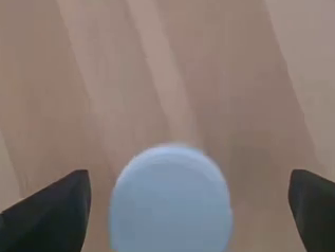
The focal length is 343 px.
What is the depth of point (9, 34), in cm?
16.8
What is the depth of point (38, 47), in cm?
16.7
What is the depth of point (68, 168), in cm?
16.6
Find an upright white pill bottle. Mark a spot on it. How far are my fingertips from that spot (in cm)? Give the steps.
Where the fingertips would meet: pixel (183, 191), depth ≈ 10.9 cm
Upright white pill bottle: pixel (169, 213), depth ≈ 9.4 cm
Ahead = object depth − fingertip depth = 9.4 − 10.9 = -1.5 cm
Right of the fingertips ≈ -0.5 cm
Down from the fingertips ≈ 0.3 cm
Total distance = √(ahead² + right² + down²) = √((-1.5)² + (-0.5)² + 0.3²) = 1.6 cm
